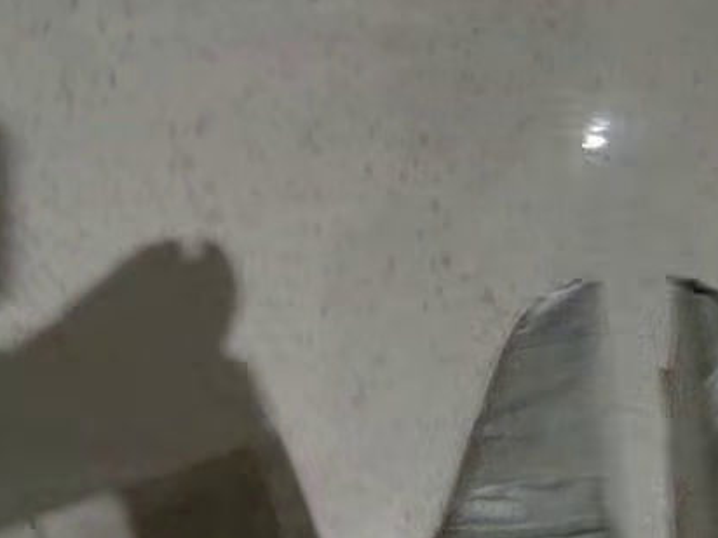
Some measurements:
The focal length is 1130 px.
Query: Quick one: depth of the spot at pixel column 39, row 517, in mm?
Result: 296 millimetres
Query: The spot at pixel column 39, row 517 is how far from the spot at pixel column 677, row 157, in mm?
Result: 243 millimetres
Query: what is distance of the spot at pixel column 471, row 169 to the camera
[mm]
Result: 365 millimetres
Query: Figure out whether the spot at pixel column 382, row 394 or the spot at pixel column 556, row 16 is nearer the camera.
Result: The spot at pixel column 382, row 394
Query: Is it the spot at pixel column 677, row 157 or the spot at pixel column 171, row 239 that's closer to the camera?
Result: The spot at pixel column 171, row 239
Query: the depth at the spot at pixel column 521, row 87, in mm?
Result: 379 millimetres
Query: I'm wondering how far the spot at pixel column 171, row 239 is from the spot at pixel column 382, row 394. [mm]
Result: 75 millimetres
